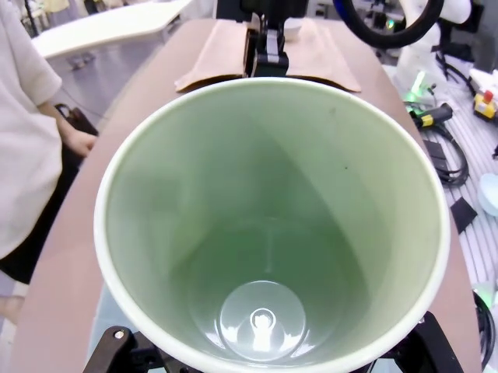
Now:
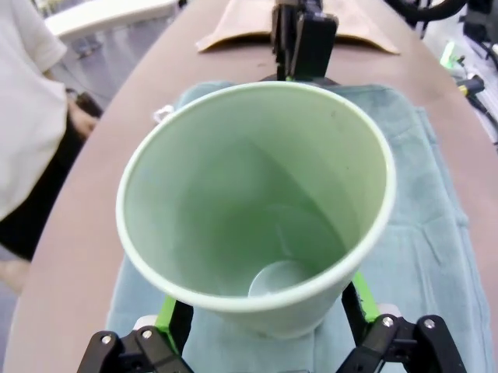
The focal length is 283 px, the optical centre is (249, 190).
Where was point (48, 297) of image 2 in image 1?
[48, 302]
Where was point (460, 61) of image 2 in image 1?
[431, 89]
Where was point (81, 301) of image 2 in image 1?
[74, 306]
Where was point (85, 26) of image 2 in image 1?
[78, 47]
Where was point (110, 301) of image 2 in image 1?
[97, 306]
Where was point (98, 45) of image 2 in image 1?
[91, 57]
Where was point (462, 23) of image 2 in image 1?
[435, 52]
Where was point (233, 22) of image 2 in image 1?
[209, 61]
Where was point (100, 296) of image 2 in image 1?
[90, 302]
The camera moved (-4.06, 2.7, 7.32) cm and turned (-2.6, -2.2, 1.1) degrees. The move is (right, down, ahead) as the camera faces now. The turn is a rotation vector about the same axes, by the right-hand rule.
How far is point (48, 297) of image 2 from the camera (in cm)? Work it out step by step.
In image 1: (48, 302)
Lens distortion: too large to triangulate
Estimated depth ≈ 22.4 cm
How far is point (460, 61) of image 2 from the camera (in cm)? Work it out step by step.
In image 1: (431, 89)
Lens distortion: too large to triangulate
Estimated depth ≈ 62.3 cm
